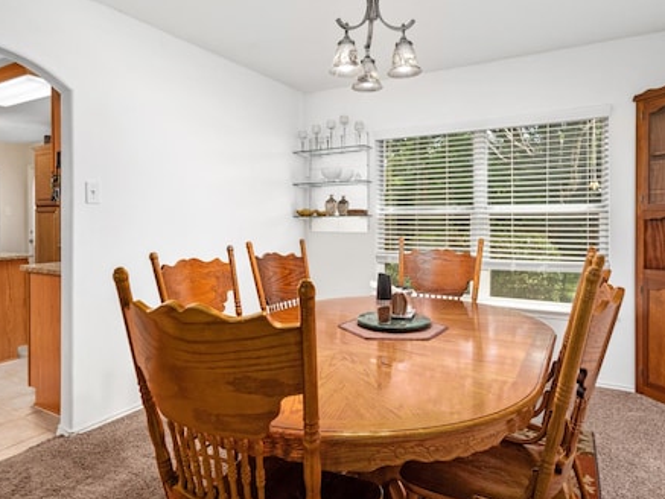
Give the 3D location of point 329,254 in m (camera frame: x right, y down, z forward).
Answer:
(-0.03, 0.04, 4.55)

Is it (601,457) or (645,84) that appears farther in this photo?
(645,84)

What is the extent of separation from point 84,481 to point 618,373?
341cm

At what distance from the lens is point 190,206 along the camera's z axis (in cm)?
340

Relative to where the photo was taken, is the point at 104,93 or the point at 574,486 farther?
the point at 104,93

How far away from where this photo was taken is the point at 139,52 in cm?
295

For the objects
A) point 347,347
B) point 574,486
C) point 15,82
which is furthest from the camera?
point 15,82

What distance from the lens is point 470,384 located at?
133cm

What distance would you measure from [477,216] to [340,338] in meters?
2.47

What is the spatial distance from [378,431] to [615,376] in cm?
305

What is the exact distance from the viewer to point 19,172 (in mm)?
7140

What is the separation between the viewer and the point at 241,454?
39.7 inches

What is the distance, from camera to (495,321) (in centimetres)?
209

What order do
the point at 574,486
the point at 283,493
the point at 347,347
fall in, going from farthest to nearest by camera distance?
the point at 574,486 > the point at 347,347 > the point at 283,493

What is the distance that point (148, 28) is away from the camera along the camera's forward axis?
3001mm

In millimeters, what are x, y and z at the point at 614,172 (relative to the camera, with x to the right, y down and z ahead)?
(2034, -560, 3285)

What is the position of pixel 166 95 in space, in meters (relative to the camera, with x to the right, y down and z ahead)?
(-1.16, -1.09, 3.17)

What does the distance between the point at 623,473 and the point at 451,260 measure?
1.33m

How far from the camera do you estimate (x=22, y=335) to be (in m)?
4.20

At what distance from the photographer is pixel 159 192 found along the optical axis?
3.15m

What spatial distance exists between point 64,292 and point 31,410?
959mm

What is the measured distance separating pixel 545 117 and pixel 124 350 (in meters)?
3.42

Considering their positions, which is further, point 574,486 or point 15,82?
point 15,82
